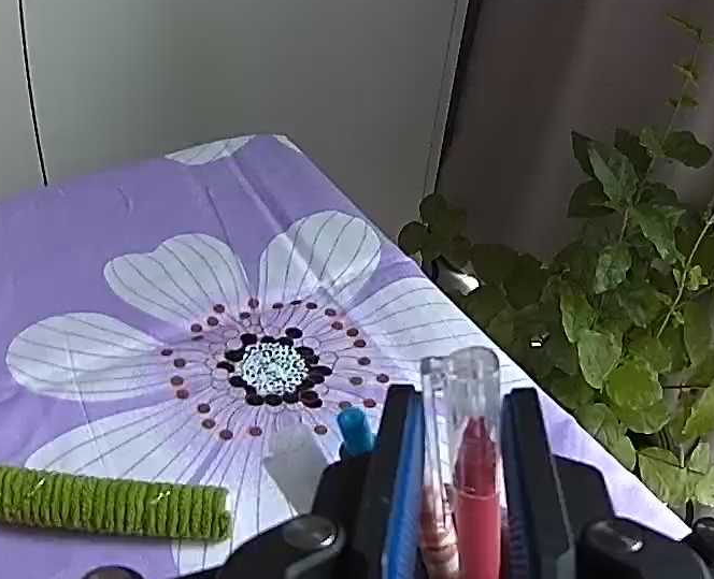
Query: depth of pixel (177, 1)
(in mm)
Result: 584 millimeters
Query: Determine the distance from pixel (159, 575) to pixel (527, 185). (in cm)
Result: 75.7 centimeters
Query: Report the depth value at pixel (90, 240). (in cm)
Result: 37.9 centimeters
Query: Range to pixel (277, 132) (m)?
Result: 0.755 meters
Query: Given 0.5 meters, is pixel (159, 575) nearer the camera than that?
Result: yes
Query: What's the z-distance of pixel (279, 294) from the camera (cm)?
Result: 35.8 centimeters
